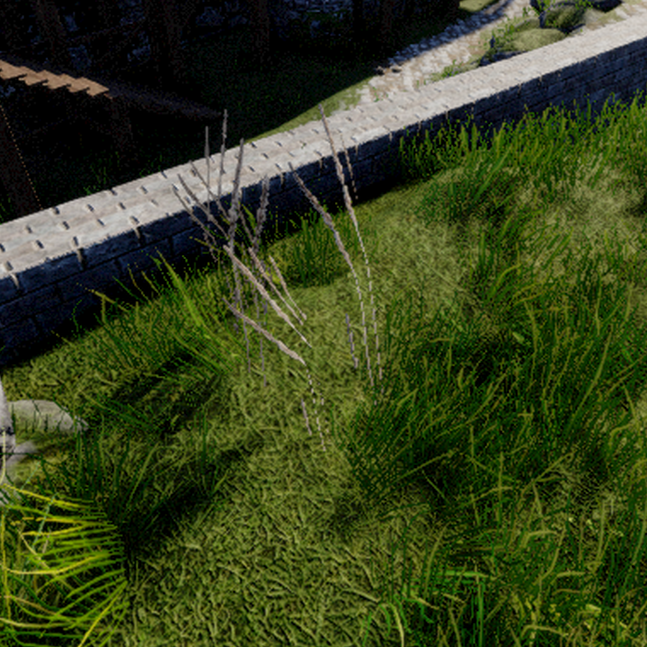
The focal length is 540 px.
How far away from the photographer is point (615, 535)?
2.31 m

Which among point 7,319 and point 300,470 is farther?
point 7,319

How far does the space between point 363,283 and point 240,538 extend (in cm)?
158

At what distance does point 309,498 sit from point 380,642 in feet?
1.90

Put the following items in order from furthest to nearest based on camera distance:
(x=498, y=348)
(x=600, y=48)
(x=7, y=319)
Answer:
(x=600, y=48) → (x=7, y=319) → (x=498, y=348)

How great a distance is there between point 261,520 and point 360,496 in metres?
0.42

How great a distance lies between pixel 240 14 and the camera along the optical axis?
1772 centimetres

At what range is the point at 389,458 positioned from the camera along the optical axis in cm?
244

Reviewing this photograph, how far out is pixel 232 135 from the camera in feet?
41.3

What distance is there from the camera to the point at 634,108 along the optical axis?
15.1 ft

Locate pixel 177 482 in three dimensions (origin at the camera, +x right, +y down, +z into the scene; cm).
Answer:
(-60, 65, 249)

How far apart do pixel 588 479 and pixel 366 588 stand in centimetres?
109

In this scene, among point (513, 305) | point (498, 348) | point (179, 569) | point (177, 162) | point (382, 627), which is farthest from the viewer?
point (177, 162)

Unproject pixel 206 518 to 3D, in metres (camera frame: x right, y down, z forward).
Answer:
(-0.45, 0.76, 2.38)

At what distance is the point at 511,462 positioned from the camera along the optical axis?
2580mm

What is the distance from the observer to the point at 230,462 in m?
2.55

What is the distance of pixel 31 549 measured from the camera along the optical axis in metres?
2.04

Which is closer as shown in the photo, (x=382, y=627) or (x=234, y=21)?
(x=382, y=627)

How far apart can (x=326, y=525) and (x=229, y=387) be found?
0.84m

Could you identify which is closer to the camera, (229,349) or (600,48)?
(229,349)

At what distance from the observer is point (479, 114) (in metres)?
5.17

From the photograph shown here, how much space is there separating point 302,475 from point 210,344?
2.73 ft

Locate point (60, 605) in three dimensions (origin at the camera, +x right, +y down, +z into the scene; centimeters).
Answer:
(-91, 96, 218)
